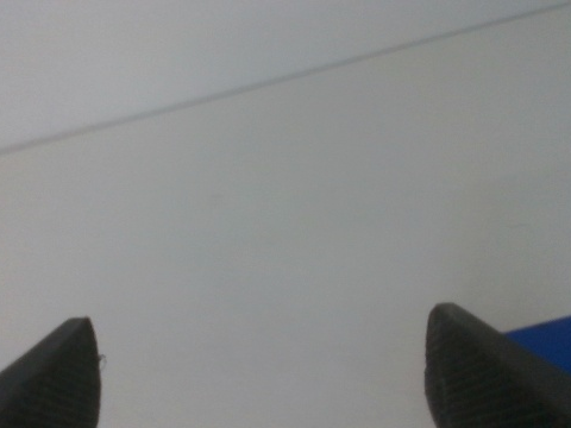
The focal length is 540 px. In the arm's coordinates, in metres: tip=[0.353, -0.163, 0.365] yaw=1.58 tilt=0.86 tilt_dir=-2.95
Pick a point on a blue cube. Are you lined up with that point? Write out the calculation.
Blue cube: at (569, 350)
Going straight down, the gripper lands: below the picture
Gap right in the picture ~ 0.116 m
Gap up in the picture ~ 0.029 m
Picture right, in the arm's axes = (cos(yaw), sin(yaw)) = (cos(1.58), sin(1.58)) = (-0.009, 1.000)
Picture up, in the arm's axes = (-sin(yaw), cos(yaw)) = (-1.000, -0.009)
Move = gap right * picture right + gap up * picture up = 0.116 * (-0.009, 1.000) + 0.029 * (-1.000, -0.009) = (-0.030, 0.116) m
Goal = tip + move = (0.353, -0.163) + (-0.030, 0.116) = (0.323, -0.047) m
Distance to move = sqrt((-0.030)**2 + 0.116**2) = 0.120 m
Lined up (within 0.02 m)? 0.120 >= 0.02, so no
